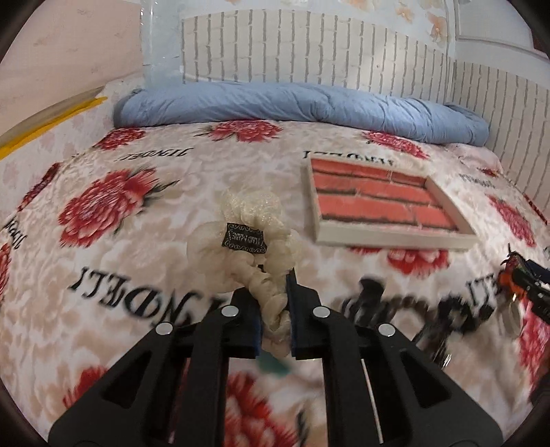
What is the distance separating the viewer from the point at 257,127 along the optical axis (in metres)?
0.69

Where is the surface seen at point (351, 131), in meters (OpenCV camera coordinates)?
(0.303, -0.345, 0.751)

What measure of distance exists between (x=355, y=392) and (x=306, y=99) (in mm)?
897

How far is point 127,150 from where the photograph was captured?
0.58 meters

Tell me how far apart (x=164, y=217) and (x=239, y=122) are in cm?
56.9

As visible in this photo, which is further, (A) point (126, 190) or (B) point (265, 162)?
(B) point (265, 162)

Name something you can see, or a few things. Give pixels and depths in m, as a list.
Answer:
- cream scrunchie (248,237): 0.115 m
- bed (137,261): 0.240 m

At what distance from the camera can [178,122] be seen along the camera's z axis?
779 millimetres

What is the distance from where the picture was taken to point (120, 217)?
0.990 ft

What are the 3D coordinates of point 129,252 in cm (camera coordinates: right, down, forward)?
(-20.7, 4.8, 24.9)

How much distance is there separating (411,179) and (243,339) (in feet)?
1.78

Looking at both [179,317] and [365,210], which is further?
[365,210]

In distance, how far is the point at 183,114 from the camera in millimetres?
752

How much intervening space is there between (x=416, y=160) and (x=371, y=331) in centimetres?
69.1

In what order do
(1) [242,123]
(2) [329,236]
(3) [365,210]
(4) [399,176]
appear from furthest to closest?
(1) [242,123] → (4) [399,176] → (3) [365,210] → (2) [329,236]

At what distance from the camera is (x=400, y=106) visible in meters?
0.79

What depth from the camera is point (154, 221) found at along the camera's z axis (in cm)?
30.0

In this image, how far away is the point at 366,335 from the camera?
0.07 metres
